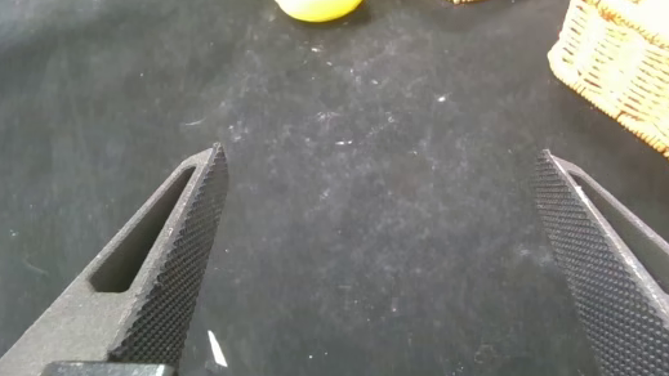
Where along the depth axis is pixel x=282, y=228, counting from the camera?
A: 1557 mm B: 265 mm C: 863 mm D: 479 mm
B
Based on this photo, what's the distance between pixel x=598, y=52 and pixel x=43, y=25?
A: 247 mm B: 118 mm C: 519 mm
C
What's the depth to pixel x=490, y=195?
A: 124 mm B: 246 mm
B
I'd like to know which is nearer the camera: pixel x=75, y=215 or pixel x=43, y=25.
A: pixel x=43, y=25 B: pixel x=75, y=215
B
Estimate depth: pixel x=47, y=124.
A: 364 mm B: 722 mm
A
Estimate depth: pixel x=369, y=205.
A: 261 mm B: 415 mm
A
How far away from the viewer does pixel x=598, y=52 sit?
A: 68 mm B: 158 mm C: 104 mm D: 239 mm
D
